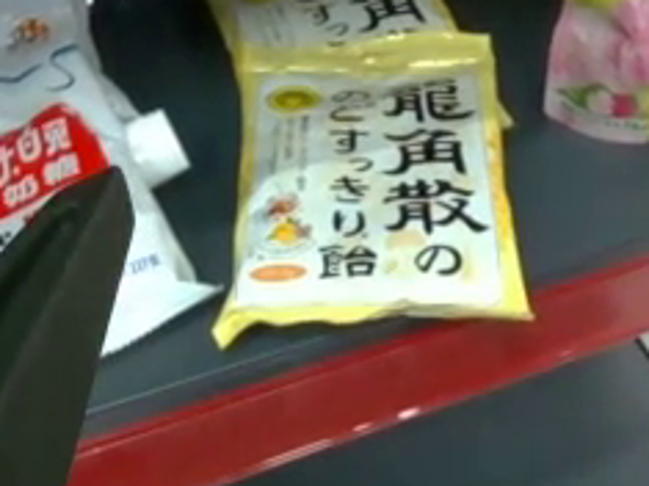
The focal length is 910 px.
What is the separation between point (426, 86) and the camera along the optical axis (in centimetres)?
46.3

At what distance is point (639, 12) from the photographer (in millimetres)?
409

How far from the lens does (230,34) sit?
0.52 m

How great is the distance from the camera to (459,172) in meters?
0.41

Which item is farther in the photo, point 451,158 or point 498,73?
point 498,73

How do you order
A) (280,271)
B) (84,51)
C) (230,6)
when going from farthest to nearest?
(230,6) → (84,51) → (280,271)

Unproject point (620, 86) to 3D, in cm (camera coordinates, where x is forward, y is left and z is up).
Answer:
(43.7, -14.7, 7.7)

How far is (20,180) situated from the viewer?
408mm

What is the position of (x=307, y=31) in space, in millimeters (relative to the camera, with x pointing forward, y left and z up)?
(511, 8, 118)

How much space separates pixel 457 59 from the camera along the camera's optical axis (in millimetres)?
484

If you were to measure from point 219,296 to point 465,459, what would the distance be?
44.9 centimetres

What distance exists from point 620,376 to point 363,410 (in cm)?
50.0

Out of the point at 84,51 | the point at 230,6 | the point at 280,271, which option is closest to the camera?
the point at 280,271

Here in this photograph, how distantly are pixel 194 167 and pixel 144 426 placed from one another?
14.4cm

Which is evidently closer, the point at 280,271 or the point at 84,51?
the point at 280,271

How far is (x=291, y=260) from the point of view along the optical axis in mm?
386

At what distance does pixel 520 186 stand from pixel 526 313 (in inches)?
3.74

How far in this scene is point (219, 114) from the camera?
1.614ft

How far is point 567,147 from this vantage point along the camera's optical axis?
0.46m

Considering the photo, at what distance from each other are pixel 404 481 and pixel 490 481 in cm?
7.4

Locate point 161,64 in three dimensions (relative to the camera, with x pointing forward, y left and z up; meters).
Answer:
(0.529, 0.091, 0.102)

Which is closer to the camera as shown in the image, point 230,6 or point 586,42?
point 586,42

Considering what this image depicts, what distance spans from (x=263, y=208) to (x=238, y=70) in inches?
4.72
